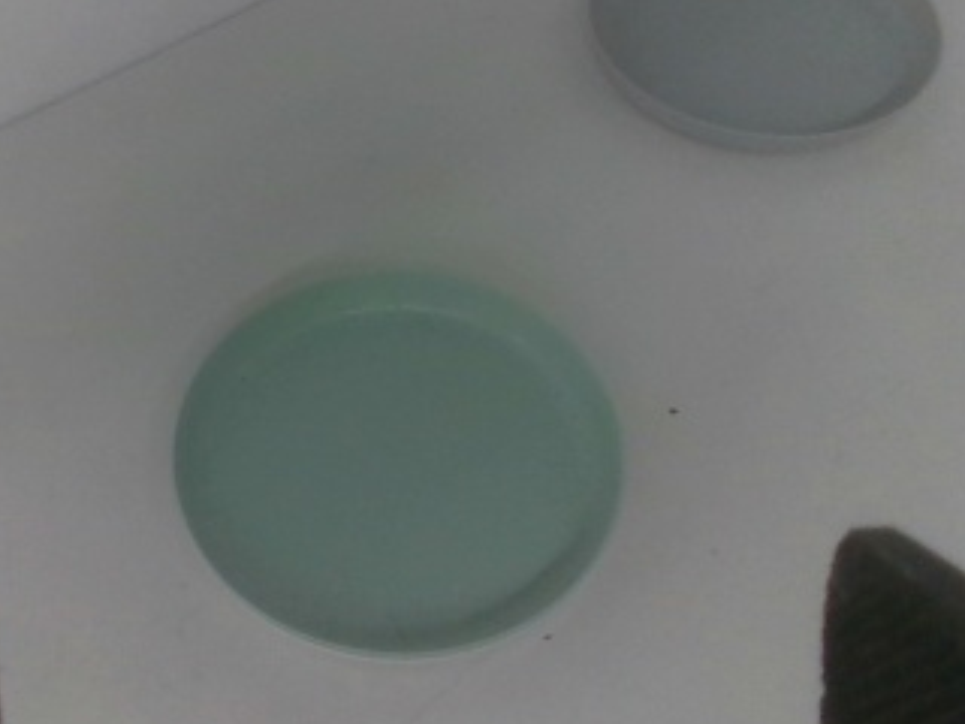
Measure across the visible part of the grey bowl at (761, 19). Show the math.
Real size ≈ 17.9 cm
Edges: (592, 30), (936, 30)
Size in the image = 936 - 592 = 344 px
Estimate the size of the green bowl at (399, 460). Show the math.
Real size ≈ 18.9 cm
Edges: (176, 463), (619, 463)
Size in the image = 619 - 176 = 443 px
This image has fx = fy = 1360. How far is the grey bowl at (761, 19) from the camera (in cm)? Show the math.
Depth = focal length · real size / size in the image = 1360 · 17.9 / 344 = 70.8 cm
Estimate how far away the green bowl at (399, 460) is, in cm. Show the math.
Depth = focal length · real size / size in the image = 1360 · 18.9 / 443 = 58.0 cm
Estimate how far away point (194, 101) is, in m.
0.741
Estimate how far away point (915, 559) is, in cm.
10.9
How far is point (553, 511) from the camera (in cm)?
57.1
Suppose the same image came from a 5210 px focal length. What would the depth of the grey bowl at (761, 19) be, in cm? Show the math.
Depth = focal length · real size / size in the image = 5210 · 17.9 / 344 = 271.1 cm
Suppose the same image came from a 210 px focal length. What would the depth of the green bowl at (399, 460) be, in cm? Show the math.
Depth = focal length · real size / size in the image = 210 · 18.9 / 443 = 9.0 cm
